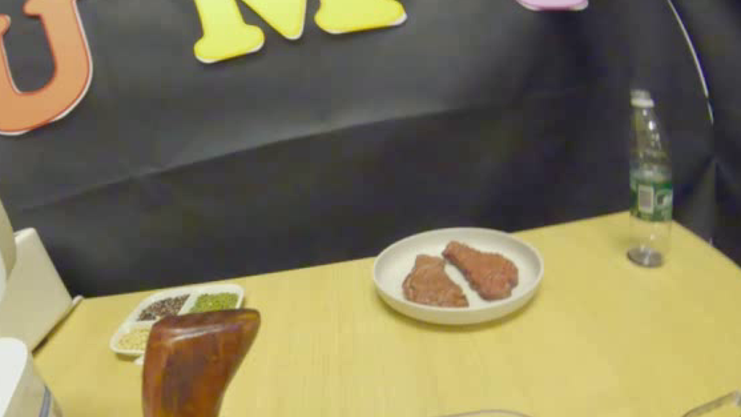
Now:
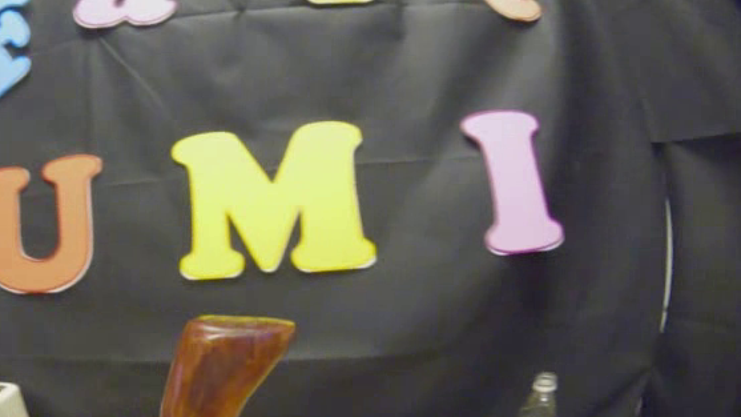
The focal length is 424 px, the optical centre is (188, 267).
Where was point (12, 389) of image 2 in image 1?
[30, 233]
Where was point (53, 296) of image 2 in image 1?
[59, 123]
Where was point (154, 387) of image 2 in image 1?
[197, 199]
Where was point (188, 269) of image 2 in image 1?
[203, 53]
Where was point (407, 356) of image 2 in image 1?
[471, 121]
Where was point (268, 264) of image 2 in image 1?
[291, 31]
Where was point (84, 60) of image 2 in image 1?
out of view
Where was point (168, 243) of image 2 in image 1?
[175, 34]
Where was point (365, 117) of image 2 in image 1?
out of view
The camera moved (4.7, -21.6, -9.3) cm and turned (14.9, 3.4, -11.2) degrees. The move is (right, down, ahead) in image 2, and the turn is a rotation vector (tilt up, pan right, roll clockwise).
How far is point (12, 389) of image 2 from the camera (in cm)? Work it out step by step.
In image 1: (30, 233)
Lens distortion: too large to triangulate
Depth by eye ≈ 72.6 cm
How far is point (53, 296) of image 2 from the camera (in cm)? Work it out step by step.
In image 1: (59, 123)
Lens distortion: too large to triangulate
Depth by eye ≈ 85.9 cm
